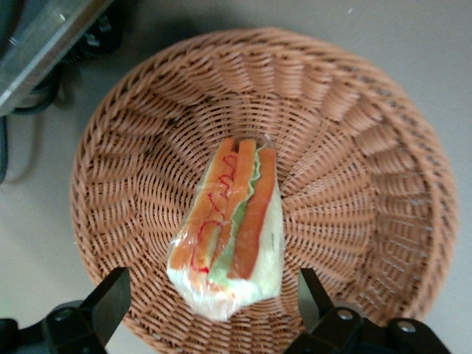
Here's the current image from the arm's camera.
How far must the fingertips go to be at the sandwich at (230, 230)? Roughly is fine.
0.03 m
